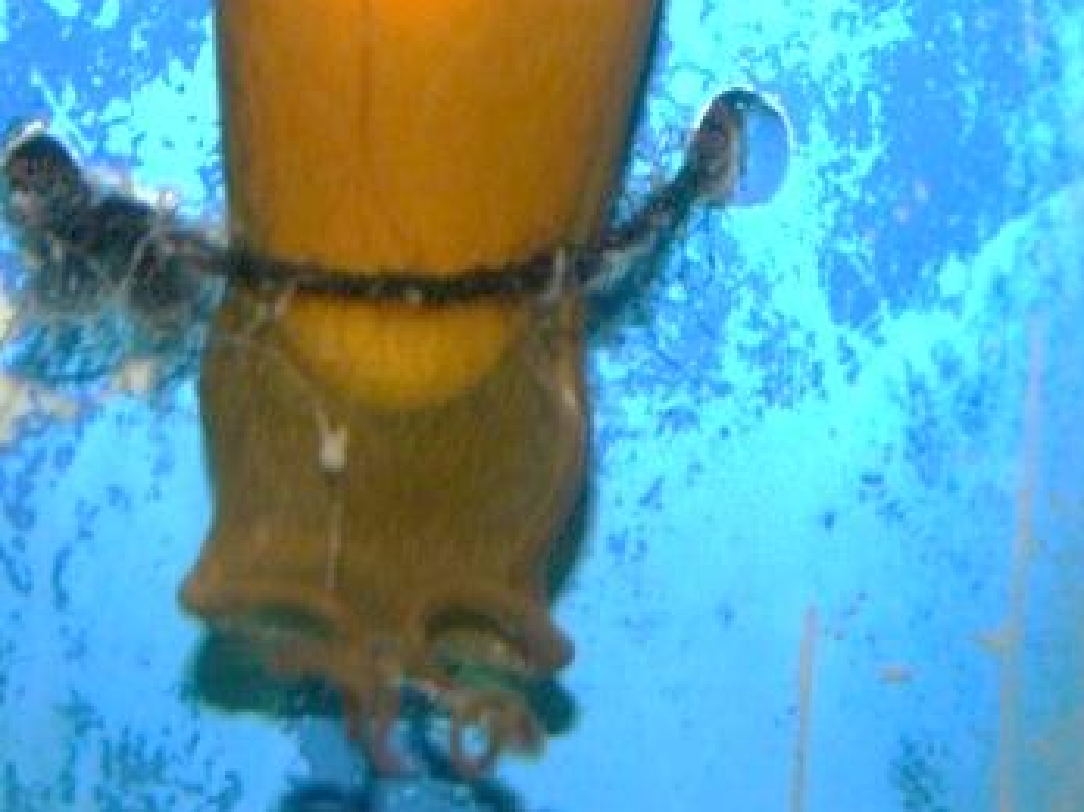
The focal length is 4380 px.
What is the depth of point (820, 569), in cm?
16.3
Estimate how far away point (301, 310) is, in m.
0.148
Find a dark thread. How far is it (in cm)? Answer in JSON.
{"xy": [192, 260], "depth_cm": 16.2}
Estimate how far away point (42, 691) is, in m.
0.164
